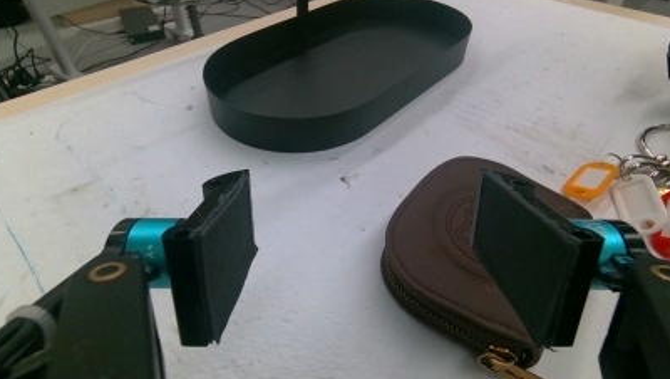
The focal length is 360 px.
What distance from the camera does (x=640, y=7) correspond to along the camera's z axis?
2265 mm

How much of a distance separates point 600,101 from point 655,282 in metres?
0.334

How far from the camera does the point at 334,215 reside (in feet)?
0.738

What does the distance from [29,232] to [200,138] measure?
12.1cm

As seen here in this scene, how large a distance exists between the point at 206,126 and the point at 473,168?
202 mm

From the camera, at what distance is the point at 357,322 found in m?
0.176

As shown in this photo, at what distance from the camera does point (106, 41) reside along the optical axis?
6.144 ft

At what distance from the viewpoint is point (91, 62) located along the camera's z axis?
1.714 metres

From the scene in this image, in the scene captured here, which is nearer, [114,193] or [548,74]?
[114,193]

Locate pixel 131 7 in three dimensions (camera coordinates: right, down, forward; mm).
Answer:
(-1148, -1025, 2028)

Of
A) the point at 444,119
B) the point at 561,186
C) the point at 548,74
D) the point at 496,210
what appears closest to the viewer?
the point at 496,210

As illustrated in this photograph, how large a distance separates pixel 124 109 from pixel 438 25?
33.6 cm

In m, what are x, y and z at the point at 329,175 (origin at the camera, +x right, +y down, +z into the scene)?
(-0.004, -0.010, 0.251)

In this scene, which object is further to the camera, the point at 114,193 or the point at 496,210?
the point at 114,193

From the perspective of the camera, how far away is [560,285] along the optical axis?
0.072 meters

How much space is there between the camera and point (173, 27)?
1877mm

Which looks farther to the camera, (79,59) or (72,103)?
(79,59)

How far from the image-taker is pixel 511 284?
90 millimetres

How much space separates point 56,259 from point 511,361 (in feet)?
0.771

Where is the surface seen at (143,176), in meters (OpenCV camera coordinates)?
(-0.132, -0.009, 0.247)

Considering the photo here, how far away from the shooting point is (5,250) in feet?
0.662

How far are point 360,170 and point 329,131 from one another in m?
0.036

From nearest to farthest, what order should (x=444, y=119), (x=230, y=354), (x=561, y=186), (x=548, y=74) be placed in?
(x=230, y=354) → (x=561, y=186) → (x=444, y=119) → (x=548, y=74)
